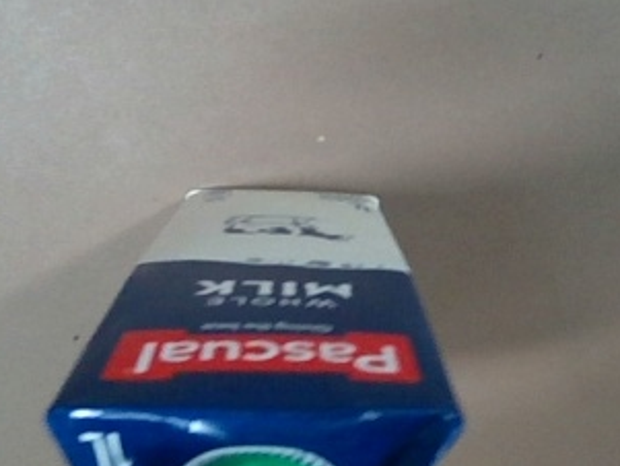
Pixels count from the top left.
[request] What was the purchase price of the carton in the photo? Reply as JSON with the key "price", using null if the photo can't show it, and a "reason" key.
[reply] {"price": null, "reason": "The photo doesn't show what the carton cost."}
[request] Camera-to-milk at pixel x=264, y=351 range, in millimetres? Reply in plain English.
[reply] The camera depth at the milk at pixel x=264, y=351 is 155 mm.
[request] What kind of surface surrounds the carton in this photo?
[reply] A plain, beige-grey surface
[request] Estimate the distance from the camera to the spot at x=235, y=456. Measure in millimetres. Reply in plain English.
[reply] The spot at x=235, y=456 is at a depth of 133 mm.
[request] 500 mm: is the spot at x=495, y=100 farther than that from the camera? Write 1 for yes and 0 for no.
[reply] 0
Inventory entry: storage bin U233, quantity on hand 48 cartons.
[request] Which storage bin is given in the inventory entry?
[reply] U233
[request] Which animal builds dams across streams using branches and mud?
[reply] The beaver
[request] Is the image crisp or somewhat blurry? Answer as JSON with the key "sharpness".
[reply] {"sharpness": "somewhat blurry"}
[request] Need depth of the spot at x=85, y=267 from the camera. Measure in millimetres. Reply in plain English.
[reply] Relative to the camera, the spot at x=85, y=267 sits at a depth of 322 mm.
